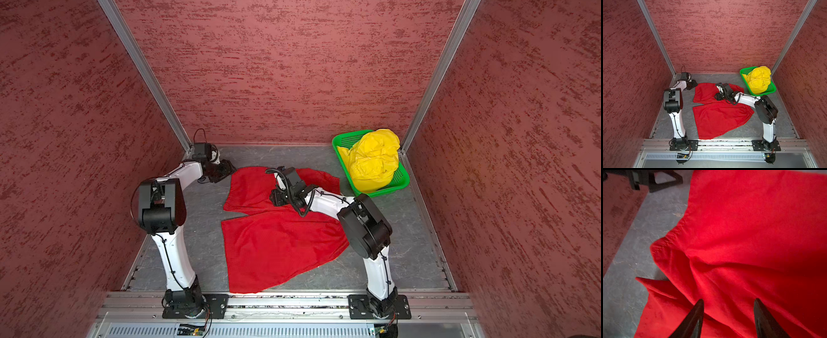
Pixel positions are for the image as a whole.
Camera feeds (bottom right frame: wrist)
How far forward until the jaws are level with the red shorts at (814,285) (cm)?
2.6 cm.

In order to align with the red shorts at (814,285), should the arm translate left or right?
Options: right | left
right

